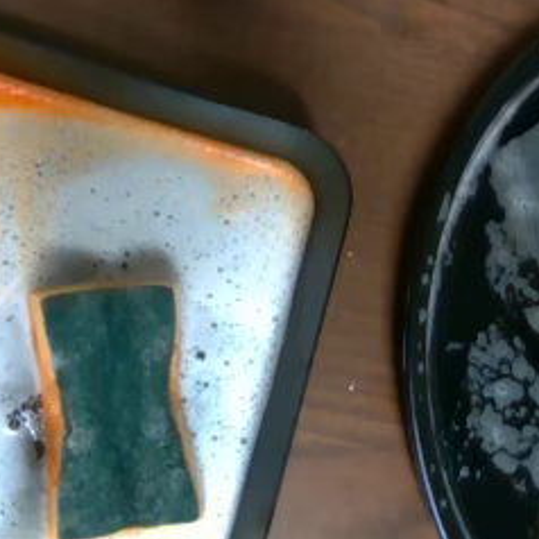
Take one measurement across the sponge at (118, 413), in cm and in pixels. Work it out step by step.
Physical size ≈ 4.9 cm
Edge pixels: (45, 418), (182, 409)
Size in the image = √((182 - 45)² + (418 - 409)²) = 137 px
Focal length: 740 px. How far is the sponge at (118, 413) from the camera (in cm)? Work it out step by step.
Depth = focal length · physical size / size in the image = 740 · 4.9 / 137 = 26.5 cm
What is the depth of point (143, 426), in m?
0.259
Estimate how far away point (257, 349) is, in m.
0.297
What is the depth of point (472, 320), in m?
0.313
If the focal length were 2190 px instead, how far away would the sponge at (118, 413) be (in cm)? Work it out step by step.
Depth = focal length · physical size / size in the image = 2190 · 4.9 / 137 = 78.3 cm
